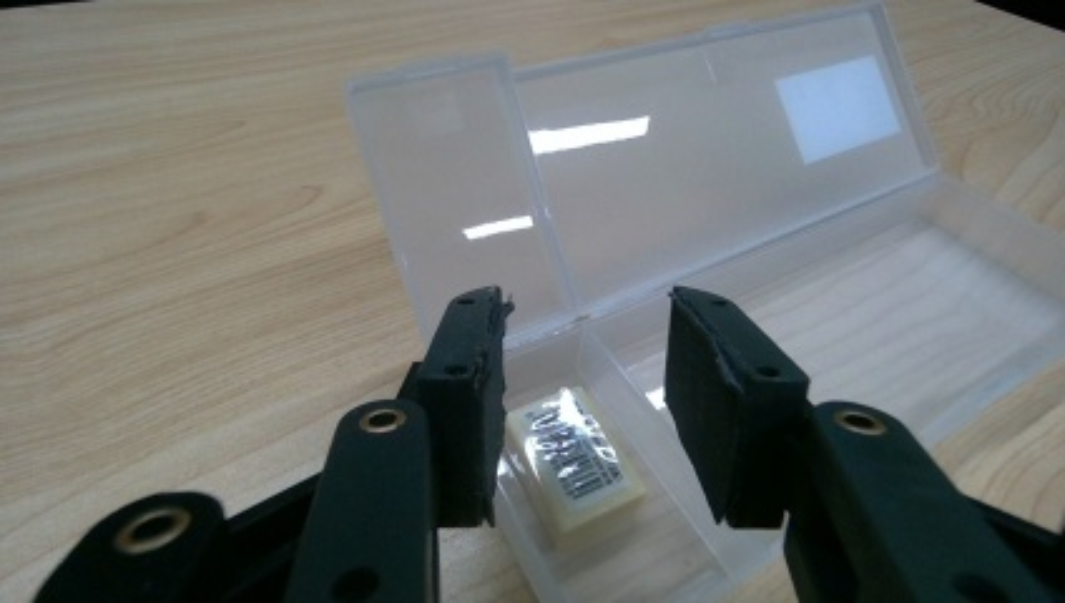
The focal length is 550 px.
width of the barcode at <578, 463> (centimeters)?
1.6 cm wide.

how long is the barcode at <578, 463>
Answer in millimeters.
About 23 mm.

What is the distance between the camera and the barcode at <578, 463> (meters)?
Around 0.127 m.

